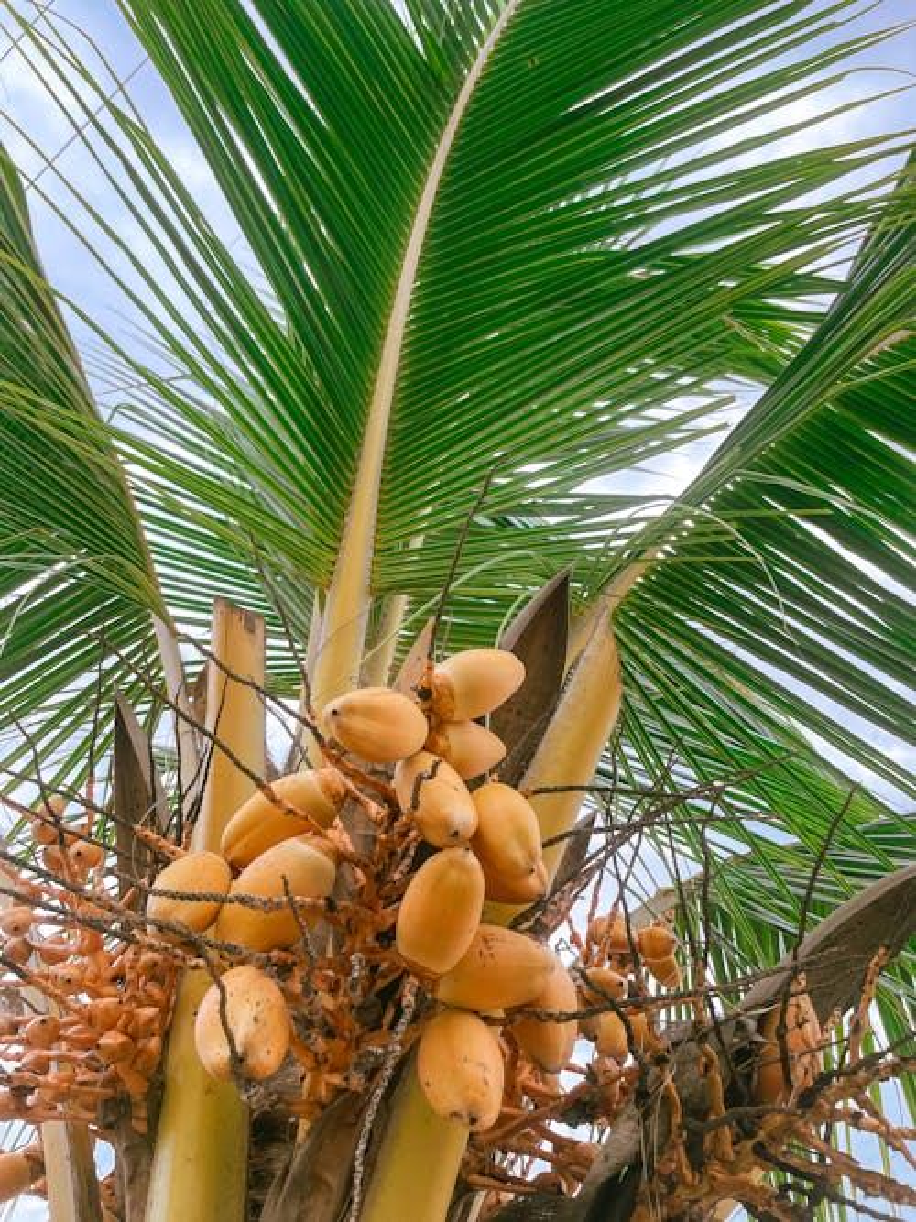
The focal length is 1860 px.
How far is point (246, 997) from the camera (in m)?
2.98
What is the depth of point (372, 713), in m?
3.01
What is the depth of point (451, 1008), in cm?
313.1
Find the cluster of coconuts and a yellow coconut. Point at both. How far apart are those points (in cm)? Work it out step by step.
Cluster of coconuts: at (429, 905), depth ≈ 294.5 cm
Yellow coconut: at (440, 911), depth ≈ 294.5 cm
Difference across the image ≈ 1.9 cm
Depth difference = 294.5 - 294.5 = 0.0 cm
Total distance = sqrt(difference across the image^2 + depth difference^2) = sqrt(1.9^2 + 0.0^2) = 1.9 cm
